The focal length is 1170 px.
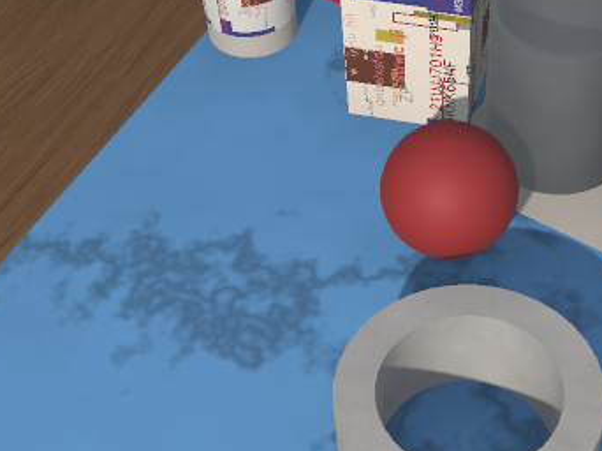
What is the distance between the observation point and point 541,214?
23.07 inches

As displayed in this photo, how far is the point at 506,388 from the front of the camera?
517mm

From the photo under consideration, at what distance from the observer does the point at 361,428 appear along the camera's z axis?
455mm

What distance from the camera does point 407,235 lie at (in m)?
0.544

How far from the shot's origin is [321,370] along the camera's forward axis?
53.4 cm

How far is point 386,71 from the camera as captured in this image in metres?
0.616

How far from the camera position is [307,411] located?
0.520 metres

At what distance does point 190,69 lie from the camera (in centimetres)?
68.4
